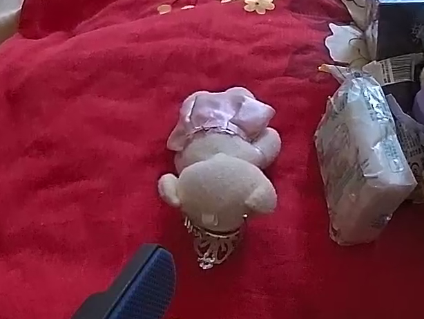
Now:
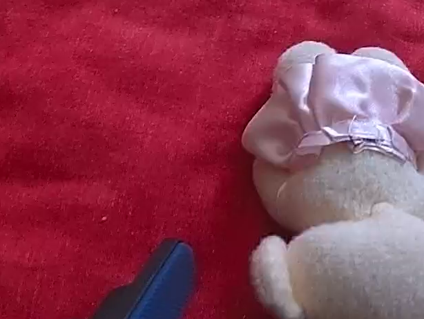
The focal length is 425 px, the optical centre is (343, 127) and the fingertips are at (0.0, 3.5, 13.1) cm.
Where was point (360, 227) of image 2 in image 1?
[204, 162]
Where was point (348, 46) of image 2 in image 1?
[220, 89]
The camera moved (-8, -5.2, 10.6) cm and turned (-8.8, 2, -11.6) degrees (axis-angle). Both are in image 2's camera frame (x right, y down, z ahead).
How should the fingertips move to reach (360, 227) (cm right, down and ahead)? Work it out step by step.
Same point in image 1: (204, 162)
Lens distortion: small
With the camera's turn undone = (204, 162) rotated by (8.8, -2, 11.6) degrees = (189, 66)
Disparity in x = 189 - 360 = -171 px
Pixels from centre = 189 - 343 = -154 px
Depth = (focal length * move right - pixels from centre * move ahead) / disparity = (425 * (-8) - (-154) * 10.6) / (-171) = (-3400 - (-1632.4)) / (-171) = -1767.6 / (-171) = 10.3 cm
Right of the camera = (x - centre x) * depth / focal length = (360 - 343) * 10.3 / 425 = 0.4 cm
Down from the camera = (y - centre y) * depth / focal length = (227 - 127) * 10.3 / 425 = 2.4 cm
Offset = (right, down, depth) - fingertips = (0.4, 2.4, 10.3) - (0.0, 3.5, 13.1) = (0.4, -1.1, -2.8) cm
Between the fingers? maybe
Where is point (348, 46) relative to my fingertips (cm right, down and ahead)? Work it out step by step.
Same point in image 1: (220, 89)
Lens distortion: small
With the camera's turn undone = (220, 89) rotated by (8.8, -2, 11.6) degrees = (217, -5)
Disparity in x = 217 - 348 = -131 px
Pixels from centre = 217 - 343 = -126 px
Depth = (focal length * move right - pixels from centre * move ahead) / disparity = (425 * (-8) - (-126) * 10.6) / (-131) = (-3400 - (-1335.6)) / (-131) = -2064.4 / (-131) = 15.8 cm
Right of the camera = (x - centre x) * depth / focal length = (348 - 343) * 15.8 / 425 = 0.2 cm
Down from the camera = (y - centre y) * depth / focal length = (46 - 127) * 15.8 / 425 = -3.0 cm
Offset = (right, down, depth) - fingertips = (0.2, -3.0, 15.8) - (0.0, 3.5, 13.1) = (0.2, -6.5, 2.7) cm
Between the fingers? no
